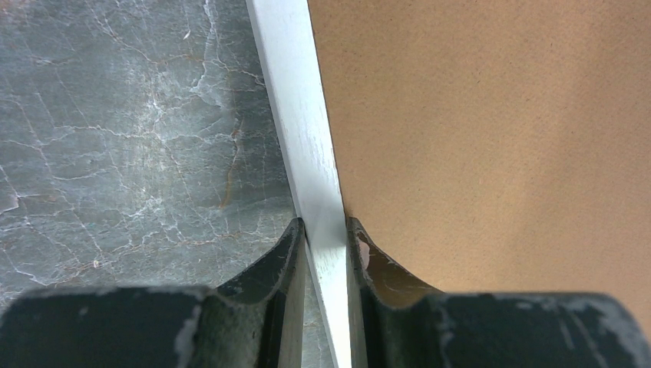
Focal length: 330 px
**Please say distance from gripper finger tip until the thin brown backing board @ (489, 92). Use cm.**
around 9.7 cm

